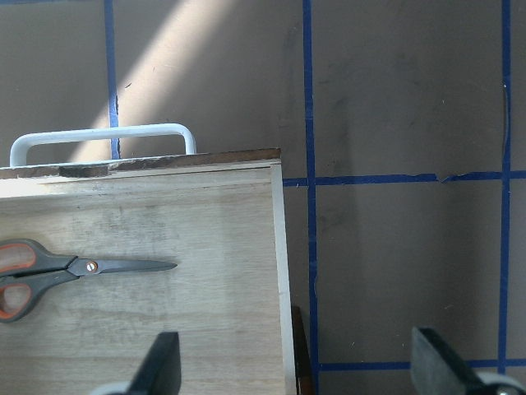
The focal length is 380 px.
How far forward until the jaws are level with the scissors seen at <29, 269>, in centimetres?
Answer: 19 centimetres
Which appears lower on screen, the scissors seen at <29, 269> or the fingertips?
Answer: the fingertips
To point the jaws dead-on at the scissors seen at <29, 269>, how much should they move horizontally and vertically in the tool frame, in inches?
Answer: 9 inches left, then 1 inch down
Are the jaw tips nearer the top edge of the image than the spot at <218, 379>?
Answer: yes
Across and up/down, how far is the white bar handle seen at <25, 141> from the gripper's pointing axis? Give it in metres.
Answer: 0.23 metres left, then 0.09 metres up
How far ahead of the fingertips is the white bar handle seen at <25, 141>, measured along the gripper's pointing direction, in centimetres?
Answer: 18 centimetres
